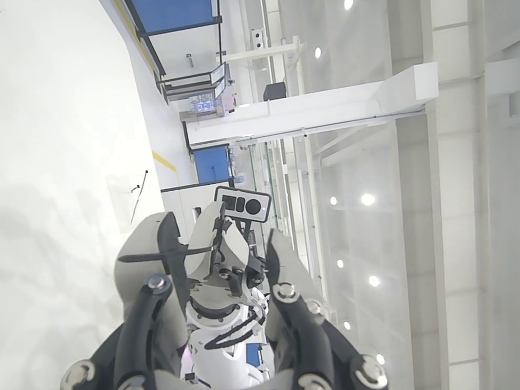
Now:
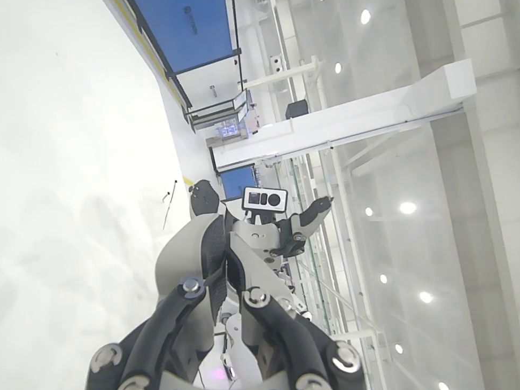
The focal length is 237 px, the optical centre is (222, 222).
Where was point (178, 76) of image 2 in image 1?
[151, 37]
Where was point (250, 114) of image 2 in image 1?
[227, 91]
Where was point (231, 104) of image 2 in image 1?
[208, 78]
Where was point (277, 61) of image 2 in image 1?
[258, 35]
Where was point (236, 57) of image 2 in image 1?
[216, 26]
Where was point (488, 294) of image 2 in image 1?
[424, 279]
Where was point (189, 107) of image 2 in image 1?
[162, 74]
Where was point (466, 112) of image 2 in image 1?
[427, 114]
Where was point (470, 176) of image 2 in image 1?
[422, 174]
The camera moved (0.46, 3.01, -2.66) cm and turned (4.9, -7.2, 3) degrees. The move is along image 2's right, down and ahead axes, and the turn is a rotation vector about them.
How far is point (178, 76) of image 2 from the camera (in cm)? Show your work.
In image 1: (151, 37)
Lens distortion: small
With the camera's turn undone = (151, 37) rotated by (-4.9, 7.2, -3) degrees = (177, 75)
Shift in x = 177 - 178 = -1 px, too small to triangulate
Depth ~ 245.0 cm
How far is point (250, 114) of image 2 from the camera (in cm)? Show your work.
In image 1: (227, 91)
Lens distortion: small
With the camera's turn undone = (227, 91) rotated by (-4.9, 7.2, -3) degrees = (250, 115)
Shift in y = 115 - 114 = 1 px, too small to triangulate
Depth ~ 347.9 cm
